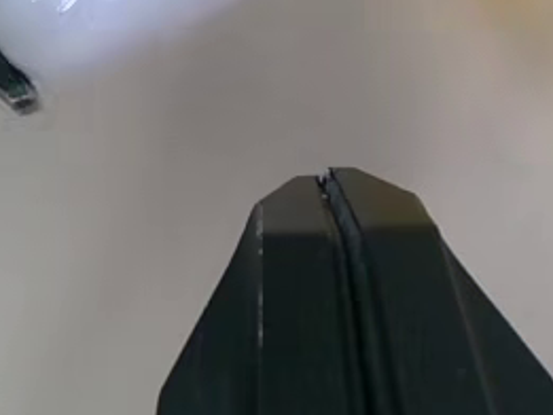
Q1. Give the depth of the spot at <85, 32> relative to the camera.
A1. 5.0 inches

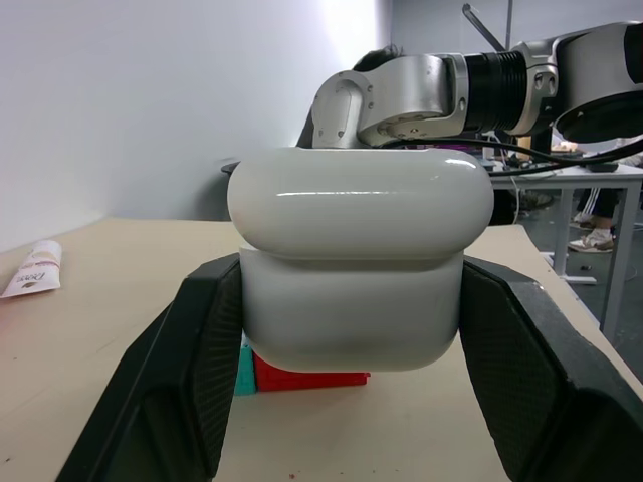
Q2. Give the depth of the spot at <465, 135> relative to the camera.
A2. 12.2 inches

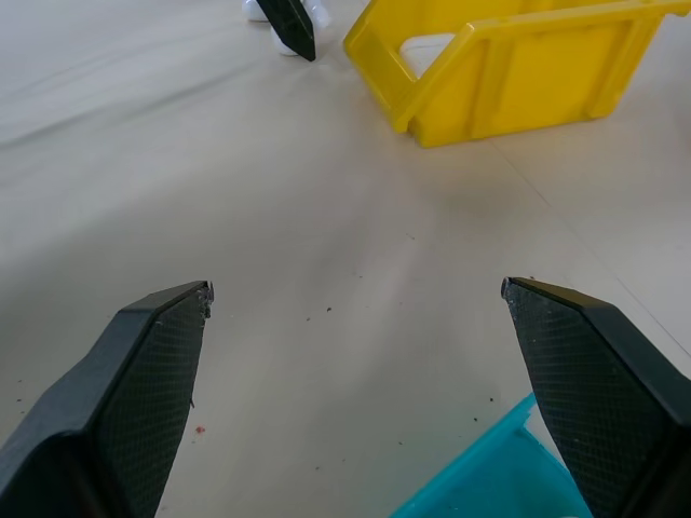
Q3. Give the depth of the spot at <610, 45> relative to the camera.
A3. 9.5 inches

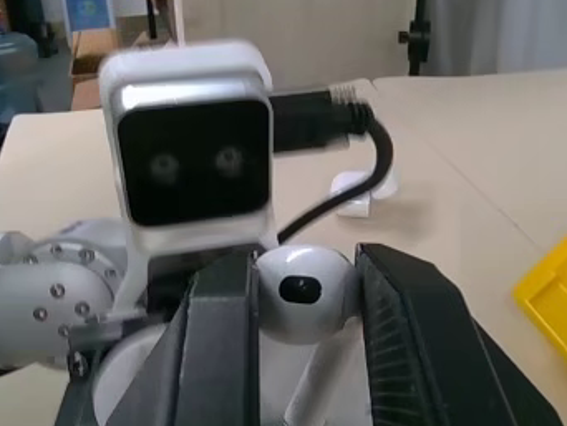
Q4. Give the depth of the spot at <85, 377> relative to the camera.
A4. 6.6 inches

